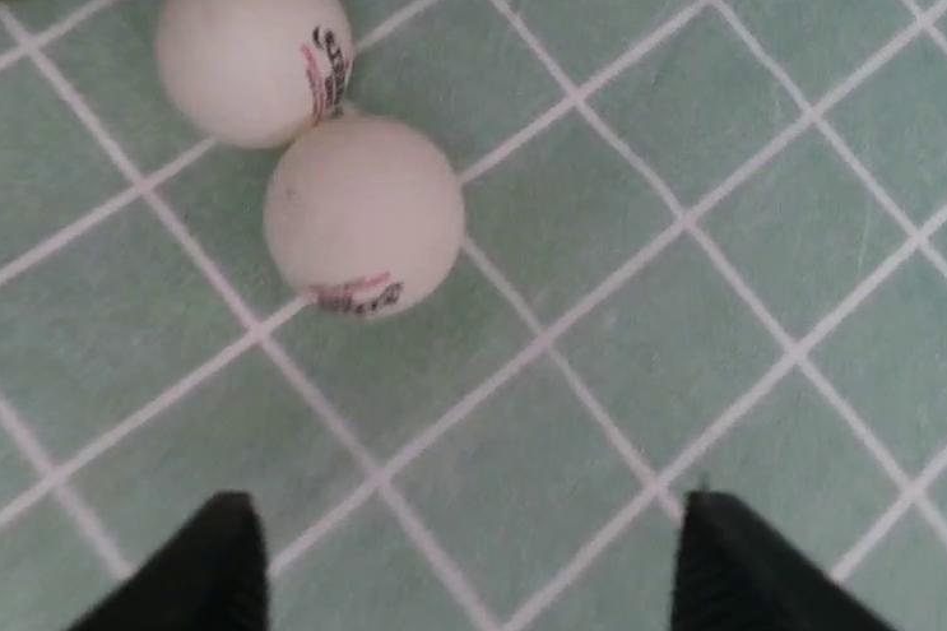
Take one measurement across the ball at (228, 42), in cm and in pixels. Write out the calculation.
True size ≈ 4.0 cm
Opposite edges: (159, 23), (348, 76)
Apparent size = √((348 − 159)² + (76 − 23)²) = 196 px
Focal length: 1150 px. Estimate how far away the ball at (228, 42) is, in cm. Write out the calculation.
Depth = focal length × true size ÷ apparent size = 1150 × 4.0 ÷ 196 = 23.5 cm
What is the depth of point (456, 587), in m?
0.229
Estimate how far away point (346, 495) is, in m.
0.230
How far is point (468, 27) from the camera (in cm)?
27.4
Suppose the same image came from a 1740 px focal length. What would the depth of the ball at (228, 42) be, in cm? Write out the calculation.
Depth = focal length × true size ÷ apparent size = 1740 × 4.0 ÷ 196 = 35.5 cm
